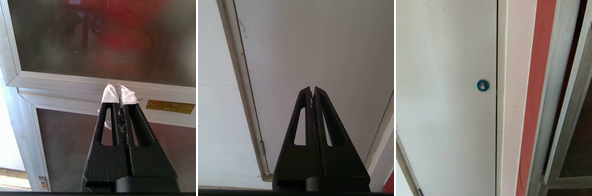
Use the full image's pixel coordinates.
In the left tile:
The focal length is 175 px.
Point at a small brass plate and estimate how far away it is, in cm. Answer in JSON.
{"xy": [170, 106], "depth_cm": 32.7}
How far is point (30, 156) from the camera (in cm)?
47.9
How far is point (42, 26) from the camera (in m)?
0.282
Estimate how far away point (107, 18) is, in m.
0.267
